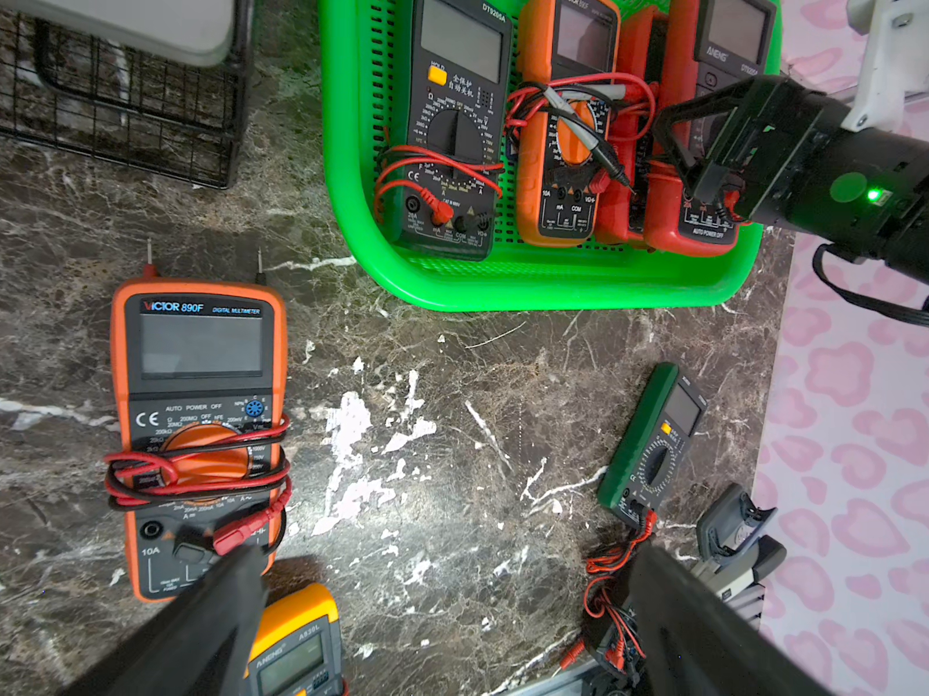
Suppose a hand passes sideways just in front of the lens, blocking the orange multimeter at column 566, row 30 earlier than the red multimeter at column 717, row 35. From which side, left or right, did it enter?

left

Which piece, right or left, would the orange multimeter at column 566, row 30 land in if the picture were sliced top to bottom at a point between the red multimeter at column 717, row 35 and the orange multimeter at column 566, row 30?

left

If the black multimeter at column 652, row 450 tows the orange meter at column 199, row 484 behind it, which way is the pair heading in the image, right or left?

right

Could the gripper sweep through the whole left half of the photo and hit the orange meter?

yes

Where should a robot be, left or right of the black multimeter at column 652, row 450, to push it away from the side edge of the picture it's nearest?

right

